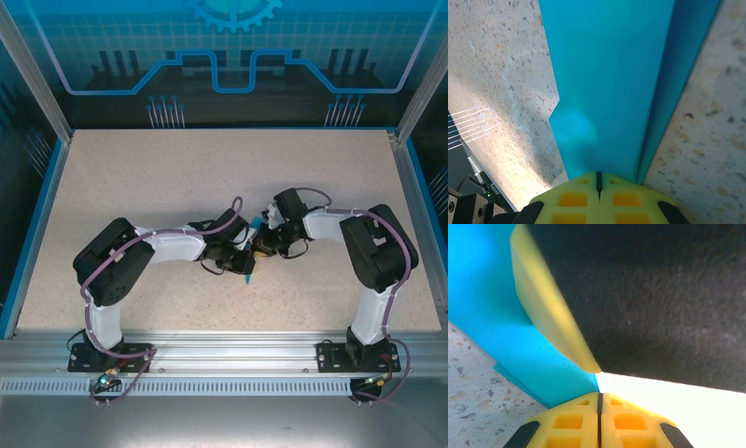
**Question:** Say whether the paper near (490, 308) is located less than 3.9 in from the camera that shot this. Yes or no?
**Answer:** Yes.

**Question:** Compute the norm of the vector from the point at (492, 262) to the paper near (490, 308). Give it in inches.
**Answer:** Close to 0.6 in.

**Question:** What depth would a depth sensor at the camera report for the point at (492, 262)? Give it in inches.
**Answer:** The depth is 2.4 in.

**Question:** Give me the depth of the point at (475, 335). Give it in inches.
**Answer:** About 2.5 in from the camera.

